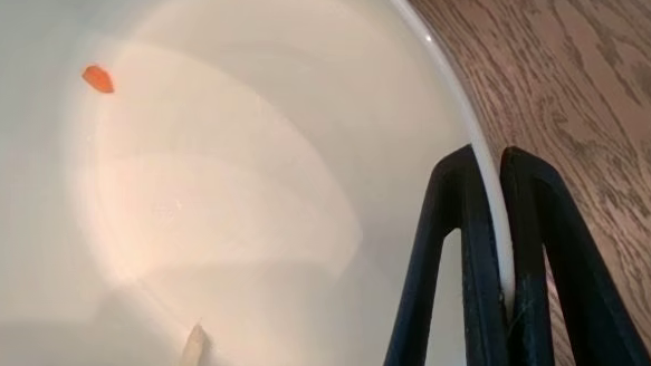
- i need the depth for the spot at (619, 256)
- Maybe 640 mm.
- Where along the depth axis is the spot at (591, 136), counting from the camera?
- 664 mm, roughly.
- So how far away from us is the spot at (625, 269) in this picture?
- The depth is 637 mm.
